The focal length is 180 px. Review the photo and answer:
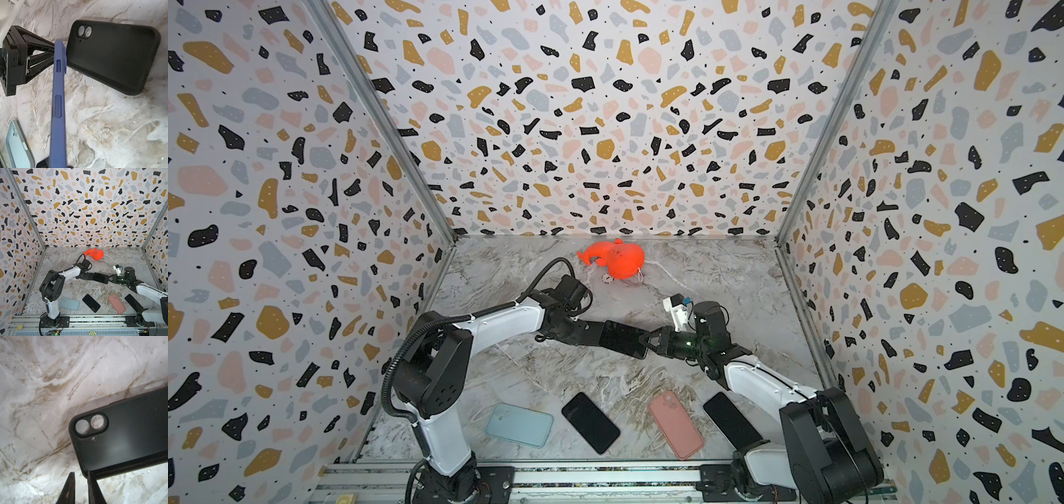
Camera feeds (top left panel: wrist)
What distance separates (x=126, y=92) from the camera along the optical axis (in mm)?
213

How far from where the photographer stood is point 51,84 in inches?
13.46

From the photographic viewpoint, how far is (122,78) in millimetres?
218

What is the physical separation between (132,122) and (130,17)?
11.8 cm

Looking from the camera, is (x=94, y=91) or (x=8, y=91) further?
(x=94, y=91)

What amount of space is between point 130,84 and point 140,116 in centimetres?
3.4

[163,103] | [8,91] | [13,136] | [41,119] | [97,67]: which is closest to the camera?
[163,103]

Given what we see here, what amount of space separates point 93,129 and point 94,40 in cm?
11.8

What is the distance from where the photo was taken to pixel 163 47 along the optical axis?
0.195m

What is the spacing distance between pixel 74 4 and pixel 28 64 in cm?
14.7

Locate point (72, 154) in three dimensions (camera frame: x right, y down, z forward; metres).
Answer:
(-0.019, 0.099, 0.272)

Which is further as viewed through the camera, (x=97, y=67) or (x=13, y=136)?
(x=13, y=136)

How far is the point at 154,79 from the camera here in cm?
19.8

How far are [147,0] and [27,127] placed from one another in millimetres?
327

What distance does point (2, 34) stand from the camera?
0.672 ft

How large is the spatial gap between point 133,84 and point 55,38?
20.6 cm

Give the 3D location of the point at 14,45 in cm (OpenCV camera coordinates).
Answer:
(-8.4, -4.4, 20.1)

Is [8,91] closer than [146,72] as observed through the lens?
No

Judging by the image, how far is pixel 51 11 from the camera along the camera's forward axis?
384mm

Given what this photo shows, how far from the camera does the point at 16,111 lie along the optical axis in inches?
17.65

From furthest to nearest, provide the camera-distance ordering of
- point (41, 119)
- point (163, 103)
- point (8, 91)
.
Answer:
point (41, 119) > point (8, 91) > point (163, 103)

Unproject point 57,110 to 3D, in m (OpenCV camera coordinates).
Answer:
(-0.015, 0.013, 0.098)

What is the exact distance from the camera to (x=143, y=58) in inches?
8.01
